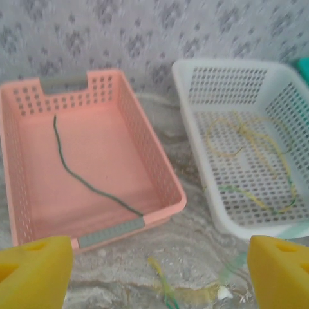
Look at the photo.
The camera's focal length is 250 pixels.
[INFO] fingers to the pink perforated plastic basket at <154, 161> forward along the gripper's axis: 11 inches
